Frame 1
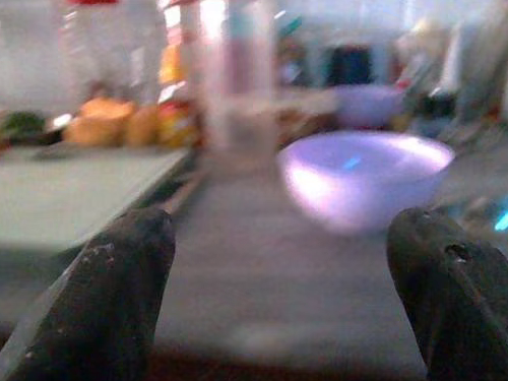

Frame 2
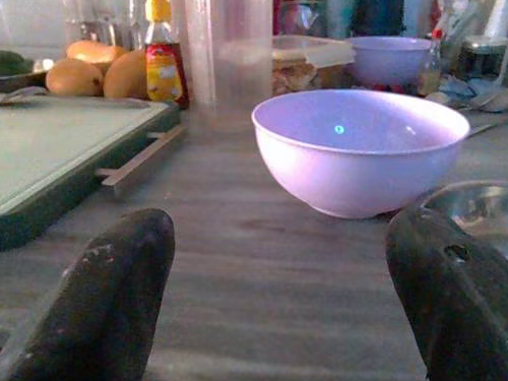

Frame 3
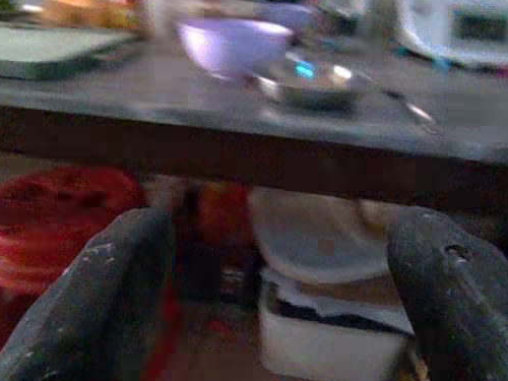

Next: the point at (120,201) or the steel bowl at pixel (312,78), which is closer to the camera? steel bowl at pixel (312,78)
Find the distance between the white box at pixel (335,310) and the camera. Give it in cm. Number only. 79.2
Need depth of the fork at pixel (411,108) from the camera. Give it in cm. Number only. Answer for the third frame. 46.8
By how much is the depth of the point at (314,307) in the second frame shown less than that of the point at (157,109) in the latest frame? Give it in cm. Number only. 22.1
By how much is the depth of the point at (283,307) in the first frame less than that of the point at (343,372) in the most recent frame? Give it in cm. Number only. 62.3
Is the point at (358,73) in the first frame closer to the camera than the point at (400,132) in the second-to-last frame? No.
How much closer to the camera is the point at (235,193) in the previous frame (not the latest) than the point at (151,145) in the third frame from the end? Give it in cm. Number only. 26.7
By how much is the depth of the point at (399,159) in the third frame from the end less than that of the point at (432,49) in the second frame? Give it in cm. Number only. 12.6
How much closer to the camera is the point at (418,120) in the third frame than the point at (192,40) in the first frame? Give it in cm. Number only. 8.5
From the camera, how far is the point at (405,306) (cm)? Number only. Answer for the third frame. 9.1
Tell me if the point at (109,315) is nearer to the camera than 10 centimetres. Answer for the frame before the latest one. Yes.
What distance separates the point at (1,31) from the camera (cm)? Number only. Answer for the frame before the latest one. 87.8
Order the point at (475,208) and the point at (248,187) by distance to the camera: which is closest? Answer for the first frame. point at (475,208)
